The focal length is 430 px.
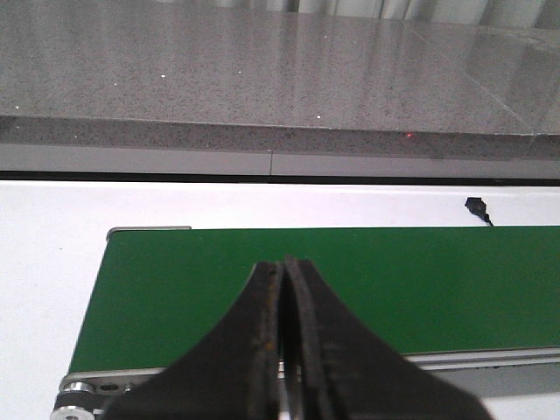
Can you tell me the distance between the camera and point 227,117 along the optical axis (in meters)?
0.579

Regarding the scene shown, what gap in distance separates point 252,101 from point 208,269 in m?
0.317

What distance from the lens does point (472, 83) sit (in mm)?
772

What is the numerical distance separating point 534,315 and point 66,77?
659 mm

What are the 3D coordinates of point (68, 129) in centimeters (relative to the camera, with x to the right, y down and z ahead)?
(-27.0, -7.7, 55.1)

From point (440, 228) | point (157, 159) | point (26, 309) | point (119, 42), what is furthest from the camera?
point (119, 42)

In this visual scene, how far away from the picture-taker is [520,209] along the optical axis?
631mm

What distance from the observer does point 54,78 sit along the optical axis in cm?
63.3

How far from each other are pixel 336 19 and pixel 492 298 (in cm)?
86.6

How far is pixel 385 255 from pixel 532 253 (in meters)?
0.155

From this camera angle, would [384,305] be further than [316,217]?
No

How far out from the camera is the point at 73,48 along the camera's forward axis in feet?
2.424

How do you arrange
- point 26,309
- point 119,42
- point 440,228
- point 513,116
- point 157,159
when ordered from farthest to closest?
point 119,42 → point 513,116 → point 157,159 → point 440,228 → point 26,309

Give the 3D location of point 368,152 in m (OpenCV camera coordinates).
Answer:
(0.126, -0.054, 0.613)

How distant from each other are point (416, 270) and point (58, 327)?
34.2 centimetres

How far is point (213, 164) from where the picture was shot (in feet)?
2.007

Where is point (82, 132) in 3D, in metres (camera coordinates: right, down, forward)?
(-0.254, -0.075, 0.555)

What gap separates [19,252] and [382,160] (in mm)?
480

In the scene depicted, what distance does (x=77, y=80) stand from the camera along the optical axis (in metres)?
0.635

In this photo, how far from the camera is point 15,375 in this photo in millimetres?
365

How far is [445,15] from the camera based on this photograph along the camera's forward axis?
1.181 metres

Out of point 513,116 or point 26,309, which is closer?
point 26,309

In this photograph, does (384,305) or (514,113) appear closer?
(384,305)
